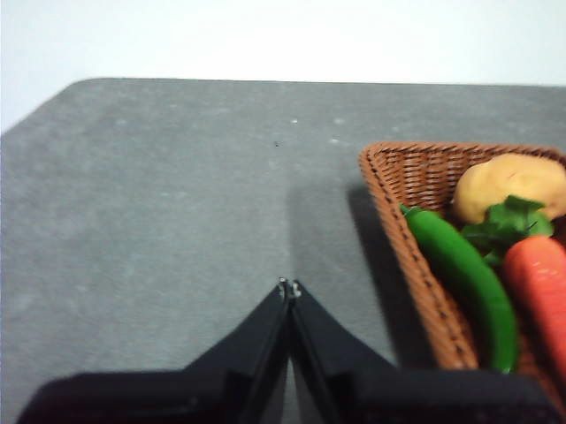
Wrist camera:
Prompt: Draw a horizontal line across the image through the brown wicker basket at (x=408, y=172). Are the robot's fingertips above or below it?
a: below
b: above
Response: a: below

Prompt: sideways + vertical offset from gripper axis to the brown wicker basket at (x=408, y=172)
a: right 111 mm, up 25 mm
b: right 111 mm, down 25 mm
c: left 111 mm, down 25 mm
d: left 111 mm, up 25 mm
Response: b: right 111 mm, down 25 mm

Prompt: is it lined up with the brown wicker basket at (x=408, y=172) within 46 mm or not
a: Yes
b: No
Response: b: No

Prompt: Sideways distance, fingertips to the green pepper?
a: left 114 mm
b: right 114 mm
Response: b: right 114 mm

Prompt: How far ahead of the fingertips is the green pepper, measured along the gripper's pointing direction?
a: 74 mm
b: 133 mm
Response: b: 133 mm

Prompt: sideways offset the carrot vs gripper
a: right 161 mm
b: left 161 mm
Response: a: right 161 mm

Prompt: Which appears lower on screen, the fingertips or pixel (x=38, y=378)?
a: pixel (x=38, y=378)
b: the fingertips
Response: a: pixel (x=38, y=378)

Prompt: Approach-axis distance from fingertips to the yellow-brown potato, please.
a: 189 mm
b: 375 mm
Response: a: 189 mm

